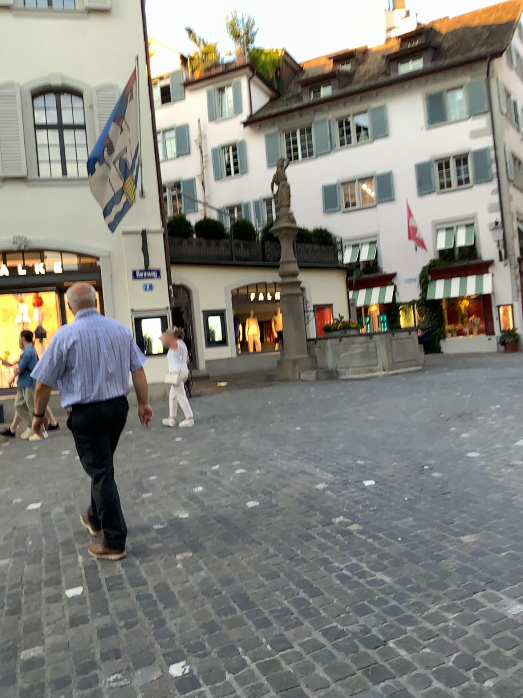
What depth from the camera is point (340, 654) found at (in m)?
2.36

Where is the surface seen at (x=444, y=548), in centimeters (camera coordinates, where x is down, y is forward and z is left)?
(115, 324, -102)

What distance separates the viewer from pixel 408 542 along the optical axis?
11.0ft

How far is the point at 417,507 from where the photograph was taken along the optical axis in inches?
155

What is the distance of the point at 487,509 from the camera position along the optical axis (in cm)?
379

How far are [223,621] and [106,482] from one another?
1.24 m

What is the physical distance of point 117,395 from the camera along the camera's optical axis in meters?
3.58

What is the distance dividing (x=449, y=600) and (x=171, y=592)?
138 centimetres

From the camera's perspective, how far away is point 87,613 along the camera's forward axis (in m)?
2.86

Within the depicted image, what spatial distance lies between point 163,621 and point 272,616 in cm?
51

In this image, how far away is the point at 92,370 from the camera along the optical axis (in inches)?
139

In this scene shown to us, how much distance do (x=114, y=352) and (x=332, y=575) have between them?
5.93 ft

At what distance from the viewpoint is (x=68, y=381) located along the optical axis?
3521mm

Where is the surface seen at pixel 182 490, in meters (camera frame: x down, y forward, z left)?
(1.24, 4.80, 0.64)

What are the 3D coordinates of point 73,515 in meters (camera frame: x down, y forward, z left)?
(1.34, 4.48, 1.44)

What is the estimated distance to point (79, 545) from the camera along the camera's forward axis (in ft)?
12.6
